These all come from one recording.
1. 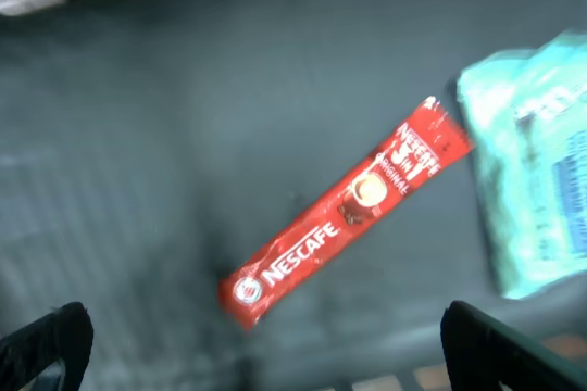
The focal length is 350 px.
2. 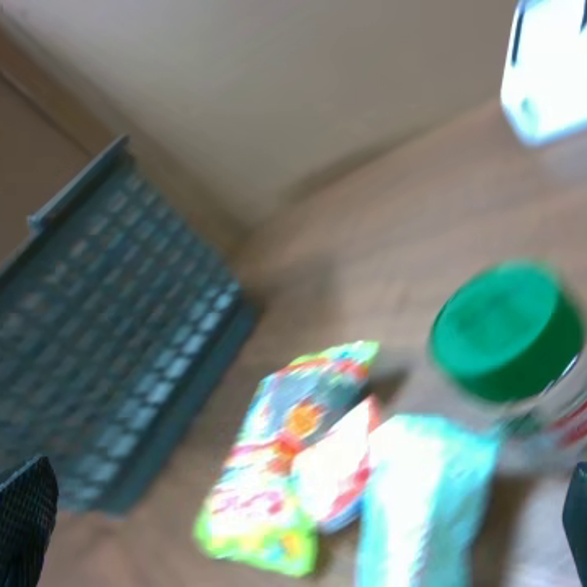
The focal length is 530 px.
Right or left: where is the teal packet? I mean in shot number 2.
Right.

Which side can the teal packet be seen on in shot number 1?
Right.

